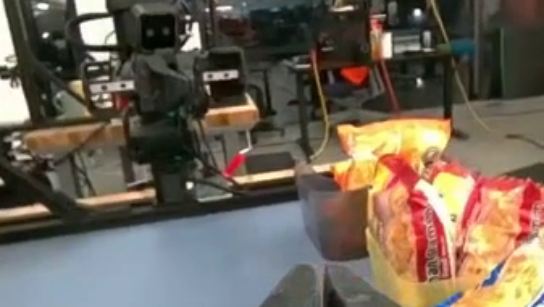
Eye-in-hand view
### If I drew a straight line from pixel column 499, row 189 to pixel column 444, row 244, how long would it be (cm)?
About 8.2 centimetres.

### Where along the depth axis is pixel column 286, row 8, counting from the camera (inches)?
It's 149.5 inches away.

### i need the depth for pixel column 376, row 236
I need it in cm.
Somewhere near 42.6 centimetres.

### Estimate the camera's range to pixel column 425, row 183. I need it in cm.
About 37.5 centimetres from the camera.

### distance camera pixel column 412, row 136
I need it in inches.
It's roughly 20.7 inches from the lens.

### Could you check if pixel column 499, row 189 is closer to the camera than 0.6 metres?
yes

